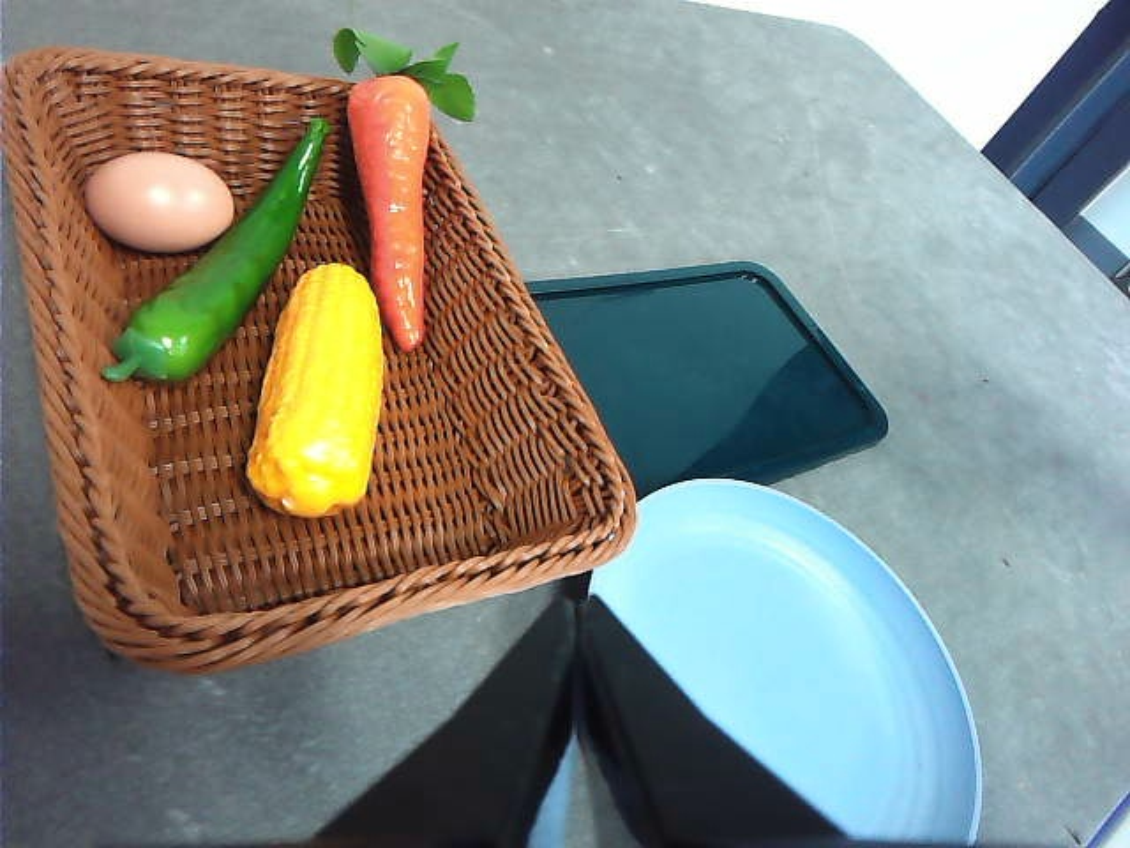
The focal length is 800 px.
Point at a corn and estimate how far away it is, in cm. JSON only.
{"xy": [318, 389], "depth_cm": 30.5}
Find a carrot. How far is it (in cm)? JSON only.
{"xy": [394, 177], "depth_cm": 39.8}
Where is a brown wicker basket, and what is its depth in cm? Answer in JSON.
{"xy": [52, 354], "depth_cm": 26.7}
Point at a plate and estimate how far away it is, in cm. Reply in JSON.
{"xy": [793, 672], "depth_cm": 38.7}
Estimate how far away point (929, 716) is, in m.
0.385
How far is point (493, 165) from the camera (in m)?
0.551
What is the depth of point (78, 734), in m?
0.261
